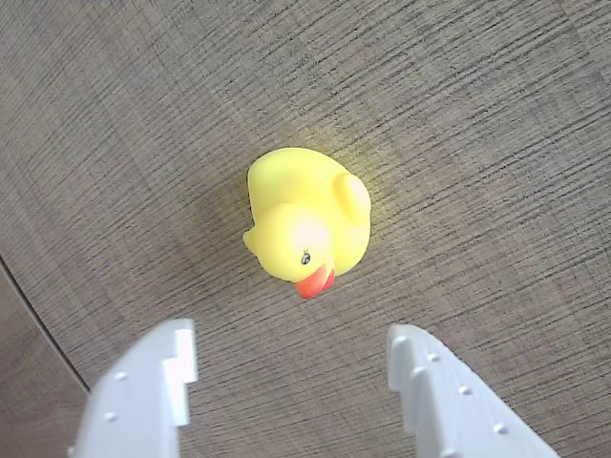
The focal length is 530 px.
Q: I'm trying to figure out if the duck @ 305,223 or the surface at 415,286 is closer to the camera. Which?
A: the duck @ 305,223
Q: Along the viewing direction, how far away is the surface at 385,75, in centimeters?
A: ~13.1 cm
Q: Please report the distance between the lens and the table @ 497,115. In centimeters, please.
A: ~12.7 cm
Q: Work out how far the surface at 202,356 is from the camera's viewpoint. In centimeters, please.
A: ~19.8 cm
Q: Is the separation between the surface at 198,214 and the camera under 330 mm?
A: yes
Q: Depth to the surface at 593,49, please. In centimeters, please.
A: ~10.9 cm
